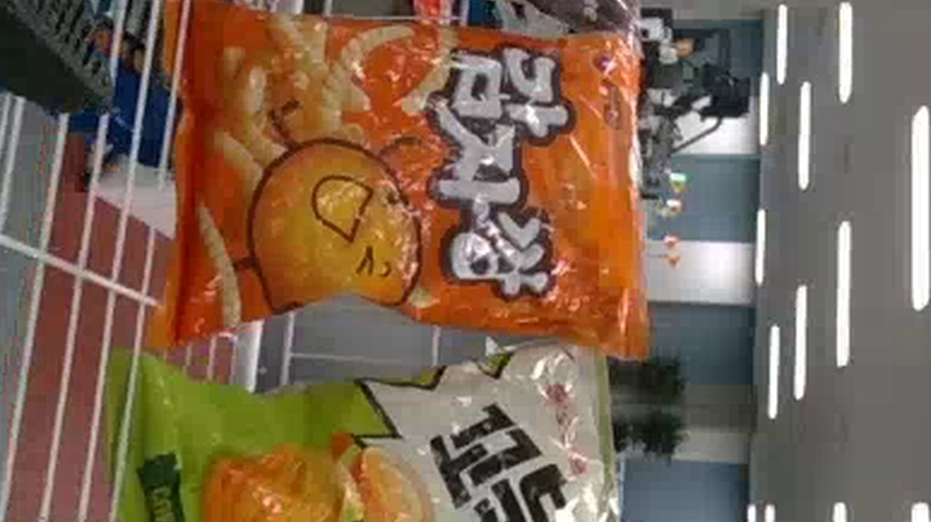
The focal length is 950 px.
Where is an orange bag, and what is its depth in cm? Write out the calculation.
Location: (434, 171)
Edges: (177, 167), (637, 176)
Size in pixels = √((637 − 177)² + (176 − 167)²) = 460 px
Physical size ≈ 21.4 cm
Depth = focal length × physical size ÷ size in pixels = 950 × 21.4 ÷ 460 = 44.2 cm
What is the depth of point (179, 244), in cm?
39.4
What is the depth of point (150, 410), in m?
0.374
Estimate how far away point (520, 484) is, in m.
0.411
